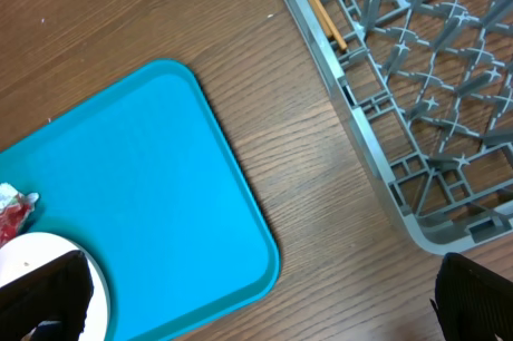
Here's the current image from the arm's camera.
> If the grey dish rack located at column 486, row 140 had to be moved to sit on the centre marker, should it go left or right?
left
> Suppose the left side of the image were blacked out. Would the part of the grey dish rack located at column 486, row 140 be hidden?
no
